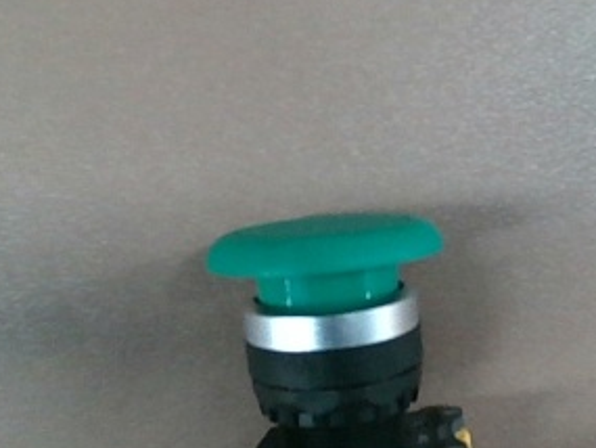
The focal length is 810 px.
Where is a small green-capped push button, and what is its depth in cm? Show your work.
Position in the image: (323, 264)
Edge pixels: (221, 274), (433, 255)
Apparent size = sqrt((433 - 221)^2 + (274 - 255)^2) = 213 px
True size ≈ 3.4 cm
Depth = focal length * true size / apparent size = 810 * 3.4 / 213 = 12.9 cm
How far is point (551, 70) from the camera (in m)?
0.152
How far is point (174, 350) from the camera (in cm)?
15.5
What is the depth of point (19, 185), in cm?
15.2
